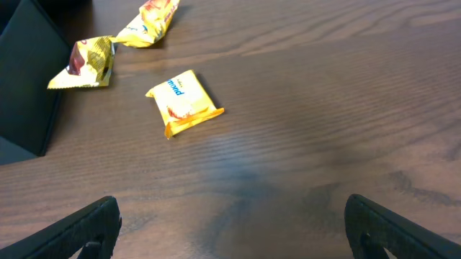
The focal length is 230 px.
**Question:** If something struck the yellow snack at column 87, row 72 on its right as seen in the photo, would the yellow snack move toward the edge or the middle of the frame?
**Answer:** the edge

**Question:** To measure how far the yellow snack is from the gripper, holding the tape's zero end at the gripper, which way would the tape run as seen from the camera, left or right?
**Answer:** left

